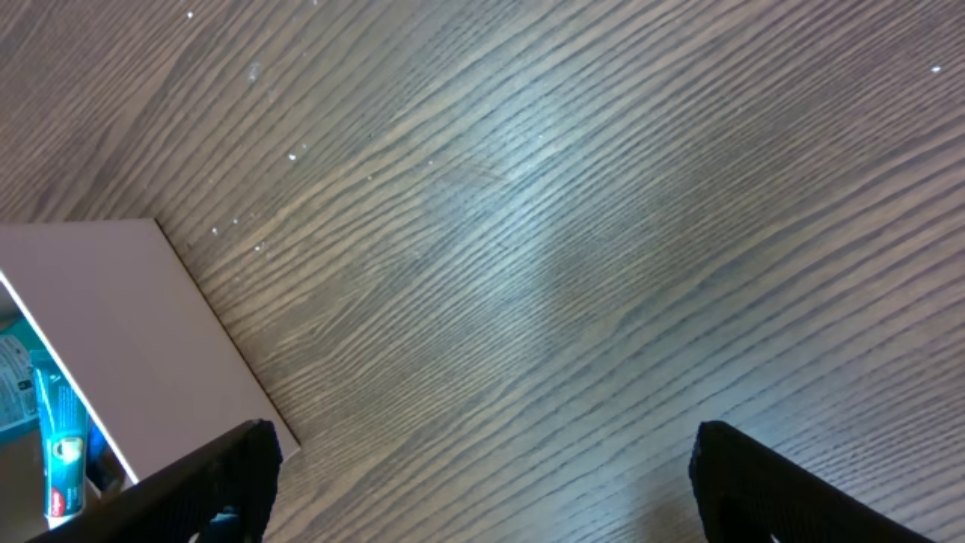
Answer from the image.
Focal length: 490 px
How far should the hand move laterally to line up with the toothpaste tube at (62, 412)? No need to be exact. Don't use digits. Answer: Left two hundred sixty-six millimetres
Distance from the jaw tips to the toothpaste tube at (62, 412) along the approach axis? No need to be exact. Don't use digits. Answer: One hundred sixty-nine millimetres
